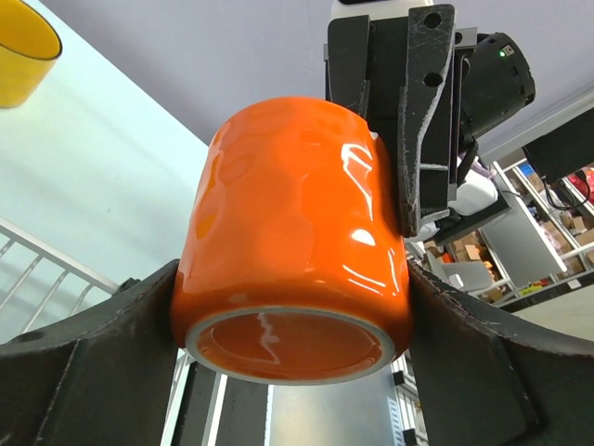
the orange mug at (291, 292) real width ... 3 in
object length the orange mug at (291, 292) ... 4 in
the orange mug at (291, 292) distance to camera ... 4 in
